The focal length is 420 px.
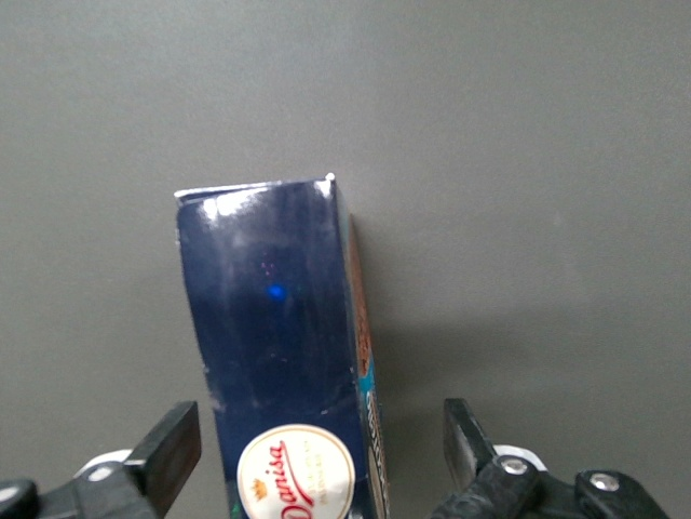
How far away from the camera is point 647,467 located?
0.228 m

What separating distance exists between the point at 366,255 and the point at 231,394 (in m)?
0.130

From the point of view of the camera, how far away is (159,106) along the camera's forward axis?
0.226 meters

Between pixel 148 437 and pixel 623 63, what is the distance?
27.6cm

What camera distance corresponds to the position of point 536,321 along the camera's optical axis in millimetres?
227

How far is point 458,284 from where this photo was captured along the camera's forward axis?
0.227 m

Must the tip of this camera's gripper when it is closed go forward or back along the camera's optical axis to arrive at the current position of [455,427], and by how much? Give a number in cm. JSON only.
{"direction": "back", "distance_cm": 3.6}

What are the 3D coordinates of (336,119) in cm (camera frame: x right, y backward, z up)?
(-0.7, -22.5, 7.8)

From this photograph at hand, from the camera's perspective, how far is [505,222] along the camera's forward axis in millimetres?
225

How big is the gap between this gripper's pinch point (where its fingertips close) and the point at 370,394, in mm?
21

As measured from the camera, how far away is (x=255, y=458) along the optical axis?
111mm

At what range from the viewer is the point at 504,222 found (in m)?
0.225

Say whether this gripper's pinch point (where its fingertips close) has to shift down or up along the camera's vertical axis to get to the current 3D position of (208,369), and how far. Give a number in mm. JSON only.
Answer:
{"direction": "up", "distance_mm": 25}

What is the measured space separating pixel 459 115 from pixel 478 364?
13.5 centimetres

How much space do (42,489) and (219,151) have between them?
213 millimetres

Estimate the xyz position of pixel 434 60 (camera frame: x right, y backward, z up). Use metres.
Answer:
(0.046, -0.223, 0.109)

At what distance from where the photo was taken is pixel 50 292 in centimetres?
23.0

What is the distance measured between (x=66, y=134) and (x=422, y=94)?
7.67 inches

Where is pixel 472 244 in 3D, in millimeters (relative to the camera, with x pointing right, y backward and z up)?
(67, -226, 11)

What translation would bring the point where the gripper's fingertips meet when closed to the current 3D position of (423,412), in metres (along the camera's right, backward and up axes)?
(0.053, -0.066, -0.028)

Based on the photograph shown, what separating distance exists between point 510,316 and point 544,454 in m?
0.079

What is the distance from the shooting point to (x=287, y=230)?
0.107 meters
